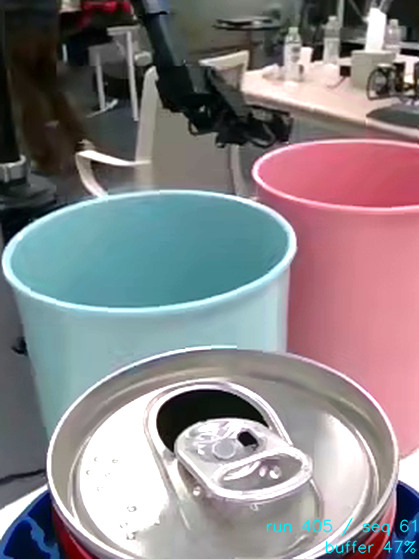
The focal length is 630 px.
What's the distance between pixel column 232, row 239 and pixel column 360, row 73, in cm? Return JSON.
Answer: {"answer_cm": 206.6}
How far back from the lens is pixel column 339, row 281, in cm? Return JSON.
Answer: {"answer_cm": 42.1}
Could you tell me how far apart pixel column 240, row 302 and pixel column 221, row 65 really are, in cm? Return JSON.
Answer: {"answer_cm": 170.3}
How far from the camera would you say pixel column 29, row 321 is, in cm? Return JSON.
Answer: {"answer_cm": 32.2}
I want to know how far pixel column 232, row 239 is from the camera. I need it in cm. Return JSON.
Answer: {"answer_cm": 41.8}
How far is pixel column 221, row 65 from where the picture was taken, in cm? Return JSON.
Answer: {"answer_cm": 188.1}
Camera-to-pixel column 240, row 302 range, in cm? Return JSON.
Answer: {"answer_cm": 30.8}
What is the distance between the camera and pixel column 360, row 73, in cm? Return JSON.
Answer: {"answer_cm": 227.7}
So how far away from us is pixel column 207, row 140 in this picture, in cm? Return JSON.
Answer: {"answer_cm": 201.4}
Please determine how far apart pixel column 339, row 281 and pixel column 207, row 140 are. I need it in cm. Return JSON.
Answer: {"answer_cm": 165.6}
